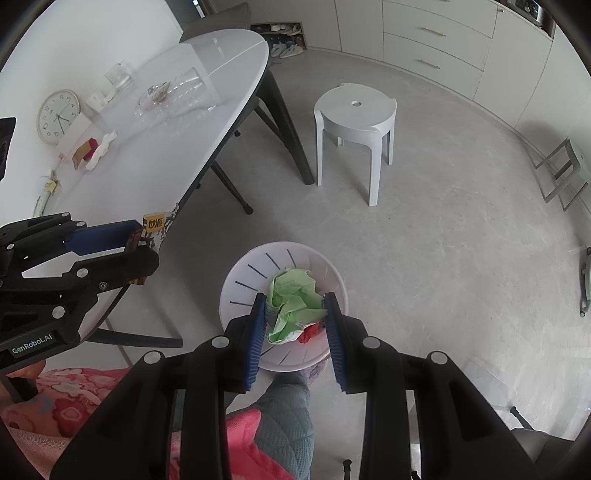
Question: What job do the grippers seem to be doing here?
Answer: They seem to be clearing trash from the table into a bin.

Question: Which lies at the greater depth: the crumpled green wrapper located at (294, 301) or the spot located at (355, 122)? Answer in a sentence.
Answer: The spot located at (355, 122) is deeper.

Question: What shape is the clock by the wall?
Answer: The clock is round.

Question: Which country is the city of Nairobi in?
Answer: Kenya

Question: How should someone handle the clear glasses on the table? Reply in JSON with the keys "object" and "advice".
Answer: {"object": "clear glasses", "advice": "Grip them gently and keep them steady, as they may break if squeezed or dropped."}

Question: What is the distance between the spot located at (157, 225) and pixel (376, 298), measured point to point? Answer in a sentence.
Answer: My estimate is 34.6 in.

